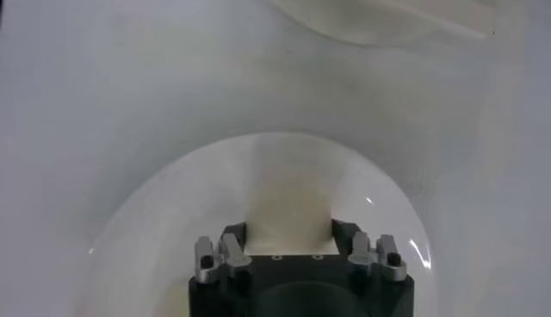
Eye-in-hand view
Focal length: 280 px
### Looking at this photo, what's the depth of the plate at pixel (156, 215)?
Maybe 0.225 m.

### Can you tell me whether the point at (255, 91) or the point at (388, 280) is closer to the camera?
Pretty sure it's the point at (388, 280).

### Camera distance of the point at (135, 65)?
Around 0.225 m.

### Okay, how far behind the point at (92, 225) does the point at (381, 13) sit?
Around 0.040 m, I think.

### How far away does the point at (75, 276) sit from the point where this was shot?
0.223 m, roughly.

